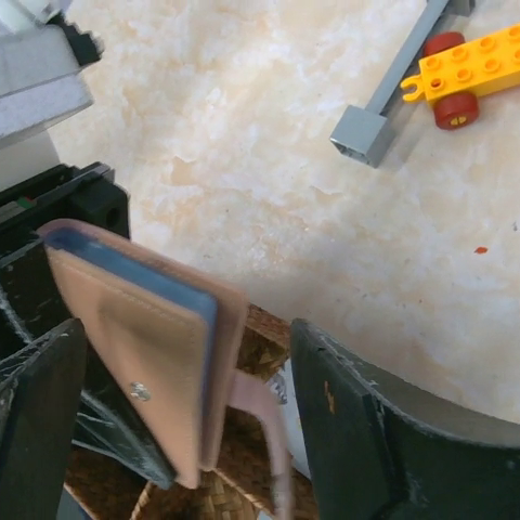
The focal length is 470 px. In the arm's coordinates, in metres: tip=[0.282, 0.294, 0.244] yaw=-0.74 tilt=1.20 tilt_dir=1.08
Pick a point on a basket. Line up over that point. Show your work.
Basket: pixel (115, 497)
Where the gripper would land: (188, 327)
Gap right in the picture ≈ -0.196 m
Gap up in the picture ≈ -0.106 m
Picture right, in the arm's axes = (cos(yaw), sin(yaw)) = (cos(-0.74), sin(-0.74)) = (0.738, -0.674)
Picture up, in the arm's axes = (-sin(yaw), cos(yaw)) = (0.674, 0.738)
Move = gap right × picture right + gap up × picture up = -0.196 × (0.738, -0.674) + (-0.106) × (0.674, 0.738) = (-0.216, 0.054) m
New position = tip + move = (0.282, 0.294) + (-0.216, 0.054) = (0.066, 0.348) m
Distance to move = √((-0.216)² + 0.054²) = 0.223 m
Lined up to begin with (within 0.02 m)? 0.223 ≥ 0.02, so no
